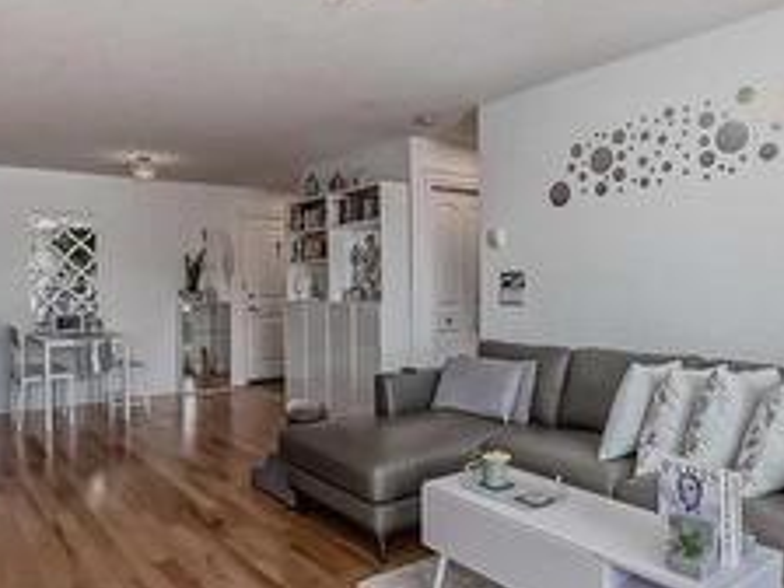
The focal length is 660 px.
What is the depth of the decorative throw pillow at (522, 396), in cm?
348.7
